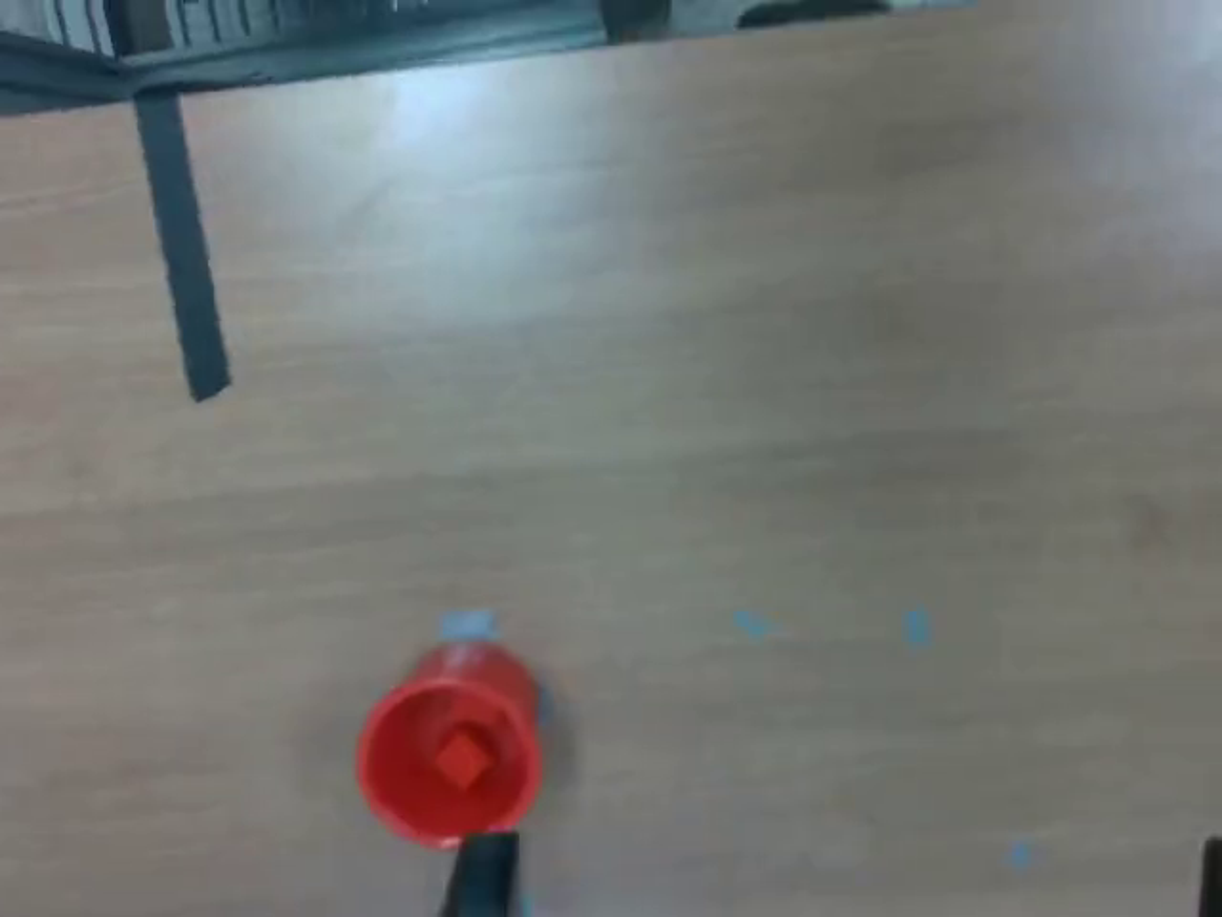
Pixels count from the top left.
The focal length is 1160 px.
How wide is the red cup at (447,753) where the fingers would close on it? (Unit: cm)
9.3 centimetres
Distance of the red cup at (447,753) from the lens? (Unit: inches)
Around 25.5 inches.
